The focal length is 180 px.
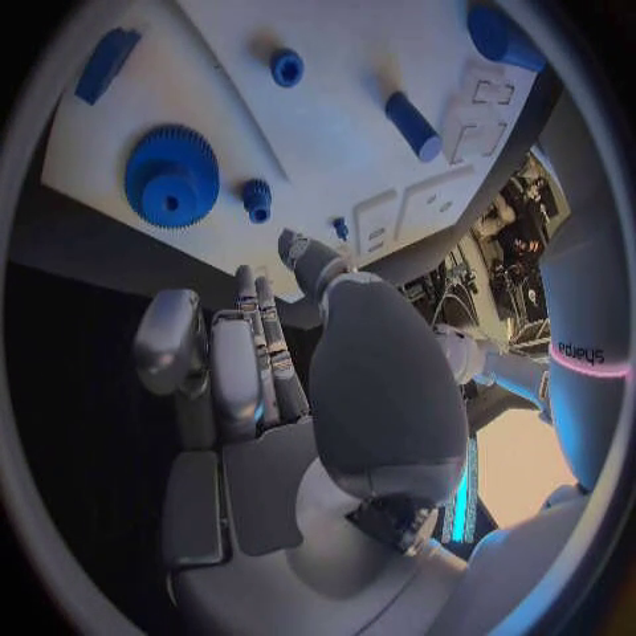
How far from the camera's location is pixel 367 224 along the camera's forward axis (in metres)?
0.209

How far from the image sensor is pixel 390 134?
0.339 feet

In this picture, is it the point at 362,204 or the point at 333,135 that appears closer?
the point at 333,135

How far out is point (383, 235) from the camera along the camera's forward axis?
0.248 meters

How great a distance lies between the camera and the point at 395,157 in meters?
0.128

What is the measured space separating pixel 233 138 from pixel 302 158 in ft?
0.161

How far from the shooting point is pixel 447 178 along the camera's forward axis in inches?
6.27

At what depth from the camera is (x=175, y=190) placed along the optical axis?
0.074 m

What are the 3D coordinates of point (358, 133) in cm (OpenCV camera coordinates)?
(3.3, -10.6, 9.9)

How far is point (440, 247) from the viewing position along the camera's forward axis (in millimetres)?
395

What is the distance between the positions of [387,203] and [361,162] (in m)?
0.073

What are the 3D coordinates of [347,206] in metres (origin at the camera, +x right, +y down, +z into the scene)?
(0.038, -0.097, 0.177)

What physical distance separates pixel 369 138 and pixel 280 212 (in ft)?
0.307

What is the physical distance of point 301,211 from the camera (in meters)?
0.164

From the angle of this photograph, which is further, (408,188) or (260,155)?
(408,188)

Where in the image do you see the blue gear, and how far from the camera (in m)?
[172, 172], 0.068 m

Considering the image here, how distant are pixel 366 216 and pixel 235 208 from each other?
145 mm

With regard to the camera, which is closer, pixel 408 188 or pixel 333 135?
pixel 333 135
